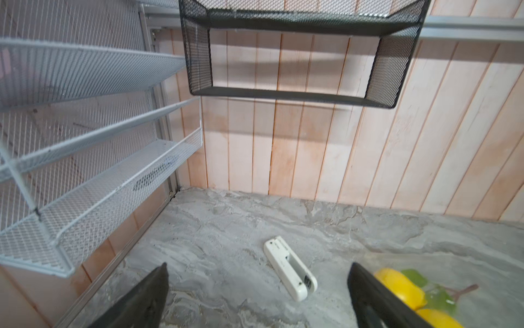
the white stapler breadth:
1.7 in
